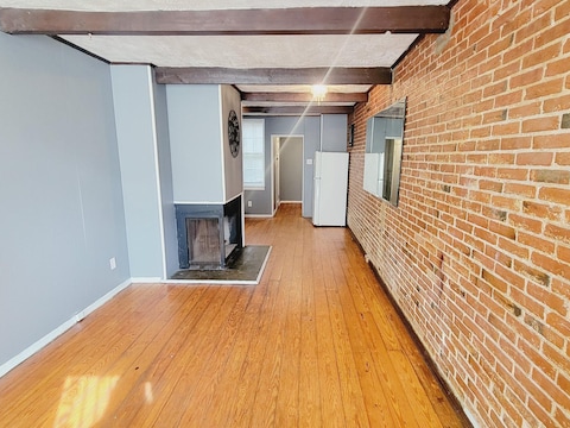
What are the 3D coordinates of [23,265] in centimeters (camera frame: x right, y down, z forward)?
(-194, 38, 225)

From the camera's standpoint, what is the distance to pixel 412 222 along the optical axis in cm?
258

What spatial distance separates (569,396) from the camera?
1.02m

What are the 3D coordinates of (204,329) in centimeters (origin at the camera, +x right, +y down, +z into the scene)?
(-71, 103, 264)

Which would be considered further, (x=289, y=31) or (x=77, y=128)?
(x=77, y=128)

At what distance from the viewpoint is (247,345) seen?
2408 millimetres

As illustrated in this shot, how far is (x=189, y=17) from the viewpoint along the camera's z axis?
2.09 meters

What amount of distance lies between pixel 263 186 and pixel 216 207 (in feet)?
12.7

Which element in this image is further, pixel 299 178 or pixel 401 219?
pixel 299 178

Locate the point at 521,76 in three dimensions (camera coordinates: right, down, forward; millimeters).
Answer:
(1058, -611, 1273)

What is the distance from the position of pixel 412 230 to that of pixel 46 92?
327 centimetres

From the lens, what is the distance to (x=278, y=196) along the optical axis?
903cm

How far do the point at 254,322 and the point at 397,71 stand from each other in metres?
2.99

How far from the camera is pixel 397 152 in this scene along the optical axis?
302 centimetres

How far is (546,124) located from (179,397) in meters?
2.43

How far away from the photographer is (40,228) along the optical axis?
2.40m

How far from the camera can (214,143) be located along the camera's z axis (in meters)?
3.70

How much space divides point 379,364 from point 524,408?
1.03 m

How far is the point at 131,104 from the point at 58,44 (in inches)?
31.5

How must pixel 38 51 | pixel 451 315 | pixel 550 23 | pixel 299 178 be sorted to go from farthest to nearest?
pixel 299 178, pixel 38 51, pixel 451 315, pixel 550 23

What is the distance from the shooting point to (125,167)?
340 centimetres

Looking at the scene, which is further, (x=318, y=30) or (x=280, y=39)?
(x=280, y=39)

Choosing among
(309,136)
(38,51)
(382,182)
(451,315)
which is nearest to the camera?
(451,315)
